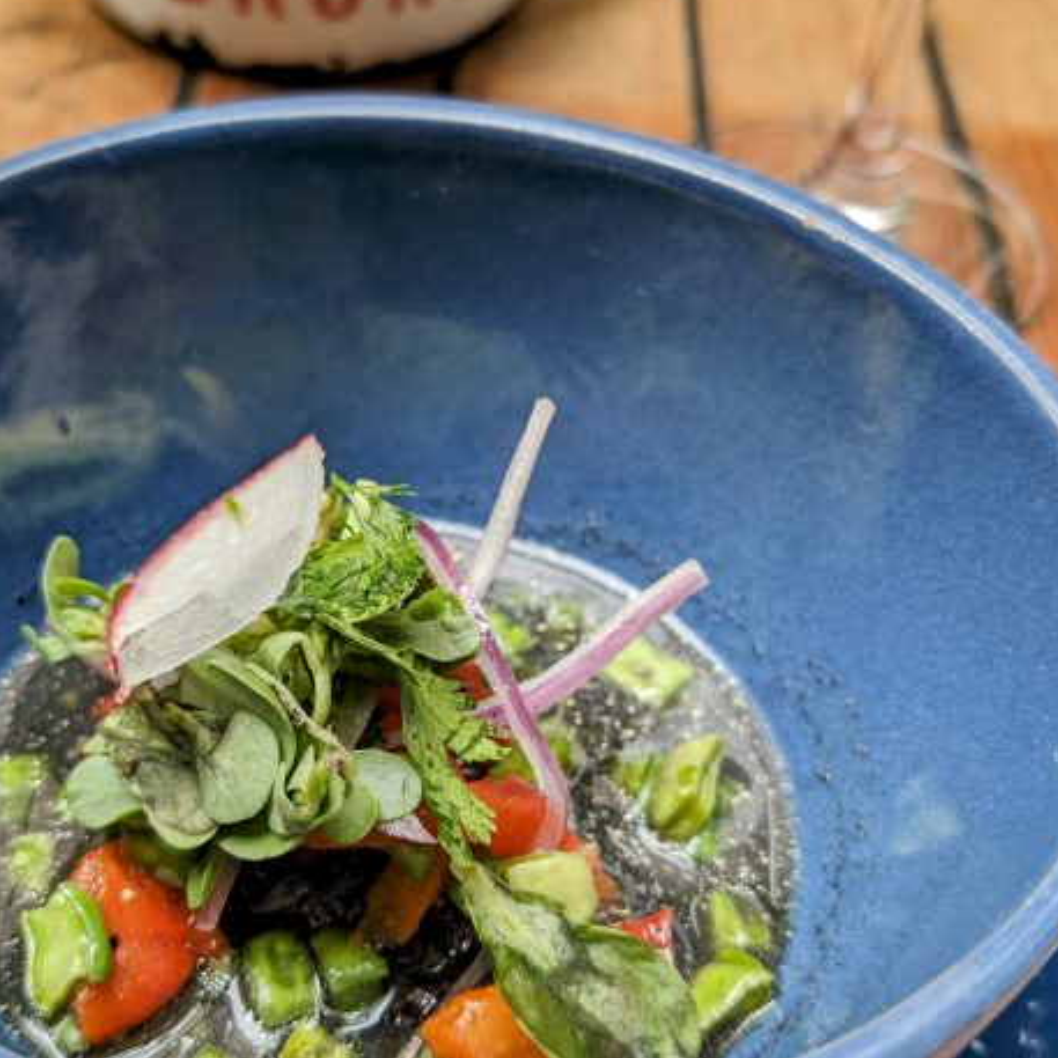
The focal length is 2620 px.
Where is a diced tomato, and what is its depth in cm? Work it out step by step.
Position in the image: (135, 943)
Opposite edges: (123, 846), (128, 1031)
Size in pixels = sqrt((128 - 123)**2 + (1031 - 846)**2) = 185 px
Physical size ~ 2.2 cm
Distance = focal length * physical size / size in pixels = 2620 * 2.2 / 185 = 31.2 cm
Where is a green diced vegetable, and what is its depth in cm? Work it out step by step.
Position in the image: (61, 948)
Opposite edges: (45, 1015), (79, 887)
Size in pixels = sqrt((79 - 45)**2 + (1015 - 887)**2) = 132 px
Physical size ~ 1.6 cm
Distance = focal length * physical size / size in pixels = 2620 * 1.6 / 132 = 31.8 cm
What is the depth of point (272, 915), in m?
0.33
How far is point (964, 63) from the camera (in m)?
0.54
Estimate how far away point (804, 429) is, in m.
0.37
